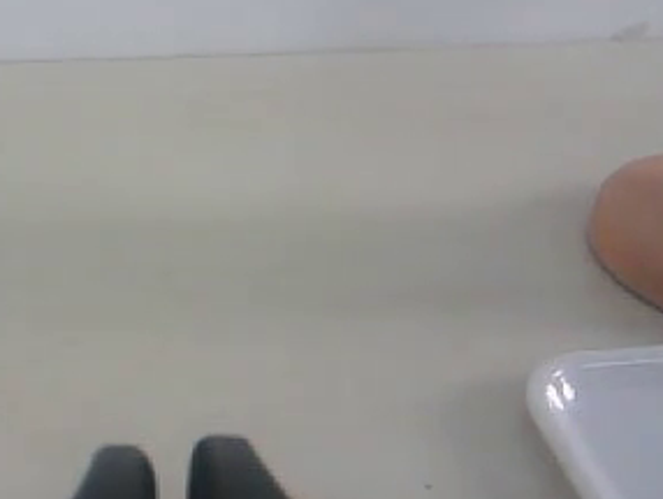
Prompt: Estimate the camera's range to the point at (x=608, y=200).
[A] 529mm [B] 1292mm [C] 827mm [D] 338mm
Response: A

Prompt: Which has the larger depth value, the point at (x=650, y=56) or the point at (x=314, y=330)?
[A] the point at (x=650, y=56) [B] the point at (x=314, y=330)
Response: A

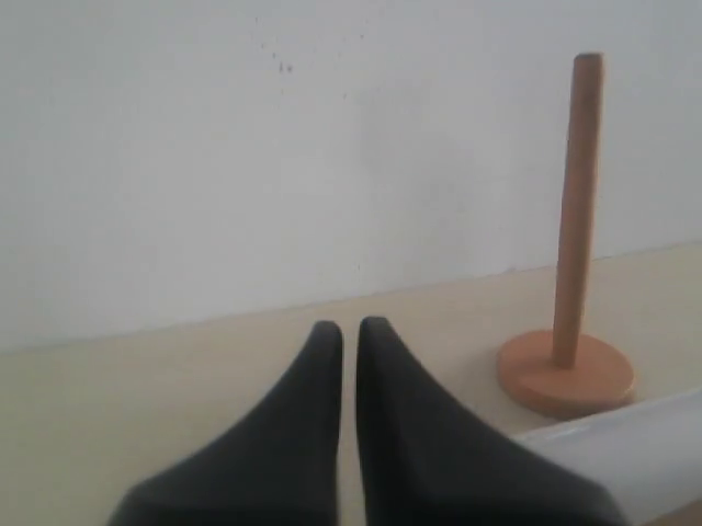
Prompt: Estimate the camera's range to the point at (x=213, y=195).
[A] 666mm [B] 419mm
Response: A

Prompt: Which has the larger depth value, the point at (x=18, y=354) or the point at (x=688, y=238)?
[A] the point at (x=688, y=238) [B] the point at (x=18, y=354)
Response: A

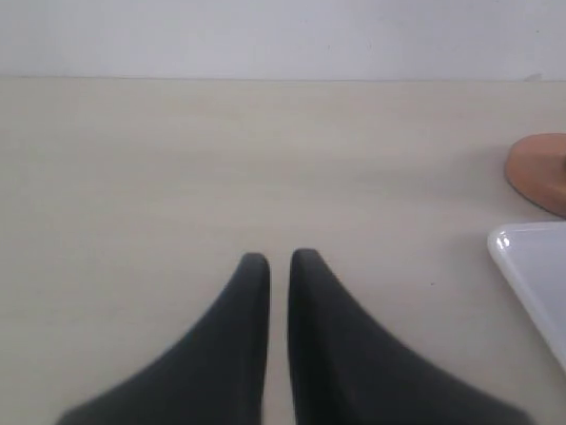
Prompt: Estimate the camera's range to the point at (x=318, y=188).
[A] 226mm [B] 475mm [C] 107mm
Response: B

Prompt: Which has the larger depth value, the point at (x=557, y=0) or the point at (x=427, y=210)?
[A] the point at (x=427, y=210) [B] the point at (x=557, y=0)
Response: B

